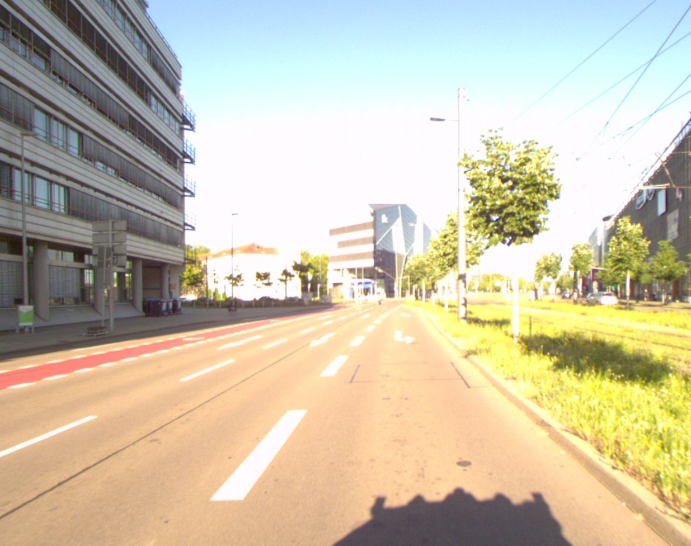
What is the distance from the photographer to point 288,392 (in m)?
8.77

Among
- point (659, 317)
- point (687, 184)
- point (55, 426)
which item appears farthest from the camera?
point (687, 184)

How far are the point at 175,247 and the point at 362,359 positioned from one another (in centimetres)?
3514

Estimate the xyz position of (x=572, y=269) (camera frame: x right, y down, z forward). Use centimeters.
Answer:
(2087, -24, 4467)

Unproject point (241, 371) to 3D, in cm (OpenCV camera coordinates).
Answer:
(-229, 225, 1175)

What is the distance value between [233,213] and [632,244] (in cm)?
3102

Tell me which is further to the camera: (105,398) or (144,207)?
(144,207)

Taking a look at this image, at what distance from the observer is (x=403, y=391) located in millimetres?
8445

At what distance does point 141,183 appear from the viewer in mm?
37219

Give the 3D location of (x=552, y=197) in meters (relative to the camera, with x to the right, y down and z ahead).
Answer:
(5.14, -1.84, 12.19)

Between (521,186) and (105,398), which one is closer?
(105,398)

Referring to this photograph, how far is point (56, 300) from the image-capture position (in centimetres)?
2868

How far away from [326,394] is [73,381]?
619 cm

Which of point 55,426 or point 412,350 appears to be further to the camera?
point 412,350

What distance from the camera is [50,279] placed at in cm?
2799

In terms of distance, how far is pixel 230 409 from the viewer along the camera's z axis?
773 cm

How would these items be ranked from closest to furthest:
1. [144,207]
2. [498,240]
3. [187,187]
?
[498,240]
[144,207]
[187,187]

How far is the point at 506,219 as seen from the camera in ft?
39.3

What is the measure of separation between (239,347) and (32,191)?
14.4m

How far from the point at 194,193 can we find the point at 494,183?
43818mm

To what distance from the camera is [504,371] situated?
918cm

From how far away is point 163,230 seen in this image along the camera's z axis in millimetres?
41708

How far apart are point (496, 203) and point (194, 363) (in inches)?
342
